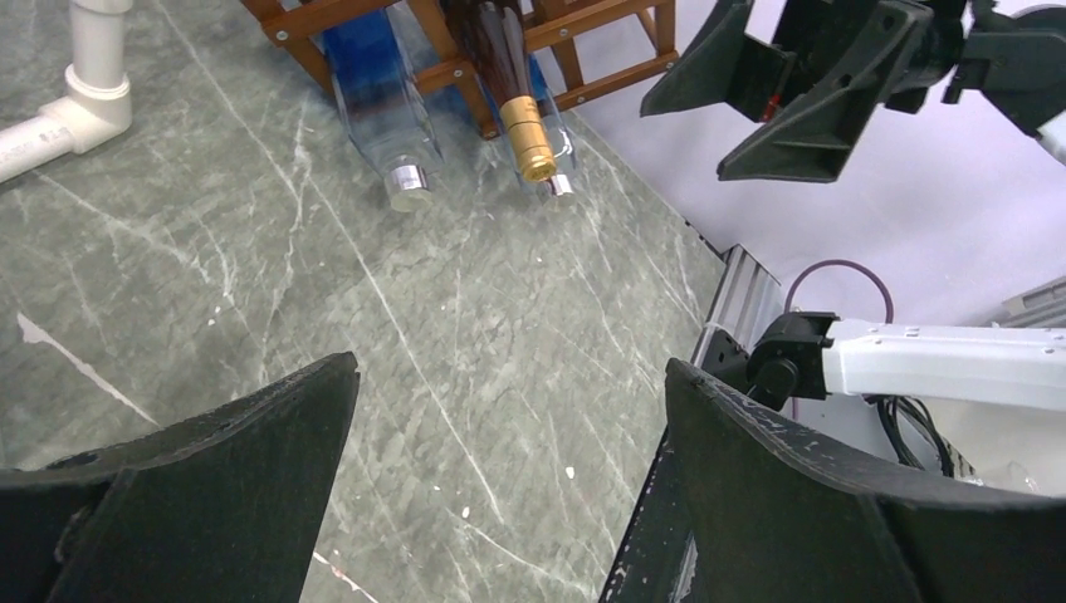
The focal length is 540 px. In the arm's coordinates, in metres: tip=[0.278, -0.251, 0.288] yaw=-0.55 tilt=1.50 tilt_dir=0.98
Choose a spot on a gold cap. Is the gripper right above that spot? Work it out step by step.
Gold cap: pixel (519, 113)
Going straight down, the gripper lands at: (307, 538)
Offset right in the image ≈ 0.059 m
Offset up in the image ≈ 0.290 m
Image right, in the arm's axes = (cos(yaw), sin(yaw)) = (cos(-0.55), sin(-0.55)) = (0.853, -0.523)
Image up, in the arm's axes = (-sin(yaw), cos(yaw)) = (0.523, 0.853)
Move = offset right * image right + offset up * image up = 0.059 * (0.853, -0.523) + 0.290 * (0.523, 0.853) = (0.202, 0.217) m
Goal = tip + move = (0.278, -0.251) + (0.202, 0.217) = (0.480, -0.034) m
Distance to move = sqrt(0.202^2 + 0.217^2) = 0.296 m
Lined up (within 0.02 m)? 0.296 >= 0.02, so no
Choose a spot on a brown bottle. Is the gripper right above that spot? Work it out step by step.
Brown bottle: pixel (500, 57)
Going straight down, the gripper lands at: (307, 538)
Offset right in the image ≈ 0.036 m
Offset up in the image ≈ 0.337 m
Image right, in the arm's axes = (cos(yaw), sin(yaw)) = (cos(-0.55), sin(-0.55)) = (0.853, -0.523)
Image up, in the arm's axes = (-sin(yaw), cos(yaw)) = (0.523, 0.853)
Move = offset right * image right + offset up * image up = 0.036 * (0.853, -0.523) + 0.337 * (0.523, 0.853) = (0.207, 0.269) m
Goal = tip + move = (0.278, -0.251) + (0.207, 0.269) = (0.485, 0.018) m
Distance to move = sqrt(0.207^2 + 0.269^2) = 0.339 m
Lined up (within 0.02 m)? 0.339 >= 0.02, so no
